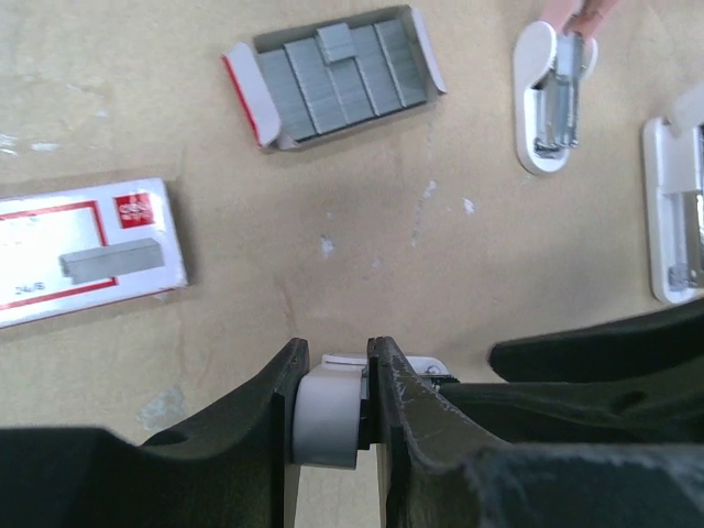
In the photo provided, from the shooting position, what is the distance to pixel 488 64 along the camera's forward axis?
8.64 inches

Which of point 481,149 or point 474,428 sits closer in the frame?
point 474,428

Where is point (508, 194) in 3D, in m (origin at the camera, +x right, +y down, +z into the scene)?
(0.076, -0.034, 0.225)

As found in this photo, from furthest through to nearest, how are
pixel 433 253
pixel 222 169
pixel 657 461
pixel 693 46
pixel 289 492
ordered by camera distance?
pixel 693 46 → pixel 433 253 → pixel 222 169 → pixel 289 492 → pixel 657 461

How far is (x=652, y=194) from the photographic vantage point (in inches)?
10.01

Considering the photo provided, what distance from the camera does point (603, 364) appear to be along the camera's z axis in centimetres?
15.2

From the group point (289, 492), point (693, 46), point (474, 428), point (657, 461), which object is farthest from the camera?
point (693, 46)

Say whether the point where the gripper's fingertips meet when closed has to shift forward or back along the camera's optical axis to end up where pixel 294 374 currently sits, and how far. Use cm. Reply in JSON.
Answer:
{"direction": "back", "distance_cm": 3.6}

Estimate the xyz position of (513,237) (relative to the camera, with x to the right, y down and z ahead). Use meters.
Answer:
(0.078, -0.013, 0.226)

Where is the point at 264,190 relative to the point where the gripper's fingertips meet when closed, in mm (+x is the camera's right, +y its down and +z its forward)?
(-31, -54, 34)

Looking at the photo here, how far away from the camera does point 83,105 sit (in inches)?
6.28

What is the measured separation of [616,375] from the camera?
150mm

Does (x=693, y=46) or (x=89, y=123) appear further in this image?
(x=693, y=46)

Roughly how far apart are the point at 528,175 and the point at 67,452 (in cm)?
23.1

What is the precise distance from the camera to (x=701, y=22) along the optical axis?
0.28 meters

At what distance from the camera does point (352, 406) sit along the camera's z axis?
0.11 meters

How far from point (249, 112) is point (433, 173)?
0.08 m

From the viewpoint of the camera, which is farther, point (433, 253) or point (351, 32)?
point (433, 253)

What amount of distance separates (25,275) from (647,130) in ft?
0.96

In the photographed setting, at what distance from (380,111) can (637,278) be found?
179mm

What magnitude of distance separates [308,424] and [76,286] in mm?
87

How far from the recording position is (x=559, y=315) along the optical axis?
0.783ft

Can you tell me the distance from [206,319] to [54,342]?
48 mm

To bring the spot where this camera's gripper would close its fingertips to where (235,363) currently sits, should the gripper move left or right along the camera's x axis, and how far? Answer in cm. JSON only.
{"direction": "left", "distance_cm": 4.2}

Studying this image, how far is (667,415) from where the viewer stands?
9.2 centimetres

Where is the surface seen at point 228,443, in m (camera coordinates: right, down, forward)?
(-0.017, 0.025, 0.067)

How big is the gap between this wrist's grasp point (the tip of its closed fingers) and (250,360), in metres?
0.05
